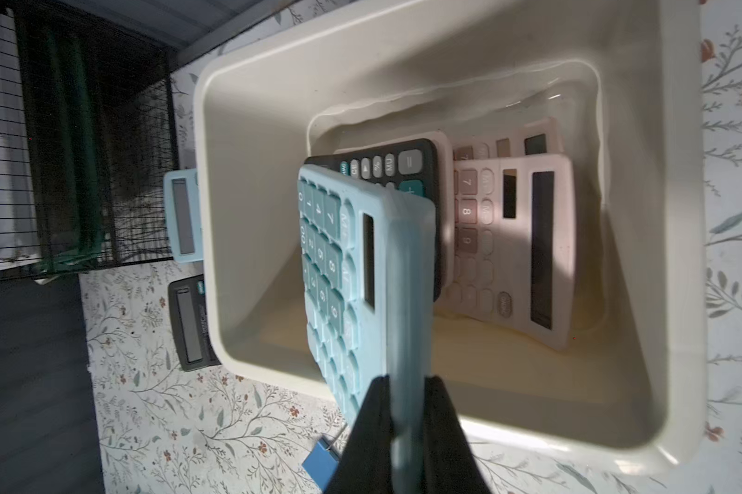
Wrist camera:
Going by the photo, to move the black calculator at pixel column 400, row 167 to where the pink calculator at pixel column 514, row 195 is, would you go right or left?
right

Is the pink calculator at pixel column 514, row 195 too wide to fit between gripper fingers that open to 40 mm?
yes

